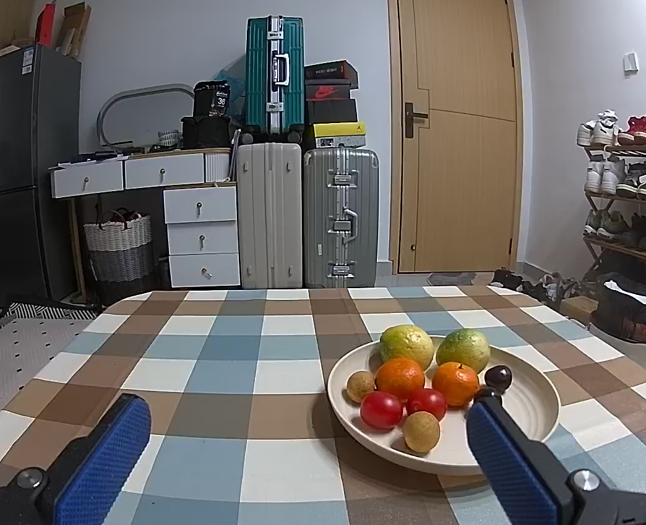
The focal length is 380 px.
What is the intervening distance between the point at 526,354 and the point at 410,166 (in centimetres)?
205.6

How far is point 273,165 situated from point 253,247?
15.68 inches

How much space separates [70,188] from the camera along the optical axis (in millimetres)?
1588

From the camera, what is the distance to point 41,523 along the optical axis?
0.142ft

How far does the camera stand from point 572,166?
192.1 cm

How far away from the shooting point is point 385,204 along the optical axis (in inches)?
92.24

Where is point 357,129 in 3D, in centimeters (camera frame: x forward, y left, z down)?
(183.8, -17.6, -67.3)

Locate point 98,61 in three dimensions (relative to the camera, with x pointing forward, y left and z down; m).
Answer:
(1.888, 1.418, -1.328)

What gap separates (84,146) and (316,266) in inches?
66.48

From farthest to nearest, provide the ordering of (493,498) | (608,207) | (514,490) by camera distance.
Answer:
(608,207) > (493,498) > (514,490)

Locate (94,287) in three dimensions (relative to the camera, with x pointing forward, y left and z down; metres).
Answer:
(1.847, 1.268, 0.125)

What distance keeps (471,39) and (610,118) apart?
4.049ft

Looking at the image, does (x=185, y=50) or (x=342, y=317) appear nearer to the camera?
(x=342, y=317)

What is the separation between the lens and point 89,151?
2024mm

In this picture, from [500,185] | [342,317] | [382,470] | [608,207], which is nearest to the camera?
[382,470]

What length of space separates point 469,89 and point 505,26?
66.1 centimetres

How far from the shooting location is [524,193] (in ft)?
7.880

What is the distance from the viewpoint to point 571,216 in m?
1.964

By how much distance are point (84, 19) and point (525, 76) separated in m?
3.042

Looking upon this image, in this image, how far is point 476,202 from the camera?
2.408 meters

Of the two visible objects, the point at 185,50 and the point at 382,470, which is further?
the point at 185,50

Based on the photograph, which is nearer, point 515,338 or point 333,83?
point 515,338

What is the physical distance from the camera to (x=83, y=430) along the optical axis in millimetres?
246
